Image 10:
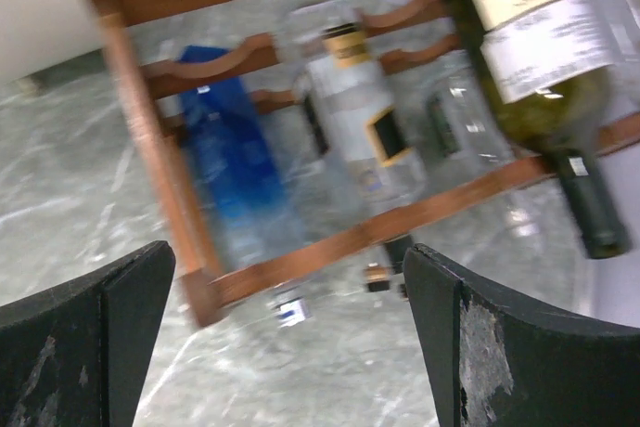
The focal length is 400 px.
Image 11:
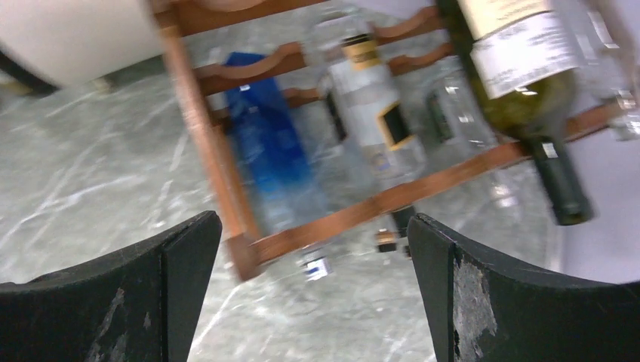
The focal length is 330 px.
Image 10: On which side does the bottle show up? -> right
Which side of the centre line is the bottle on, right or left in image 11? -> right
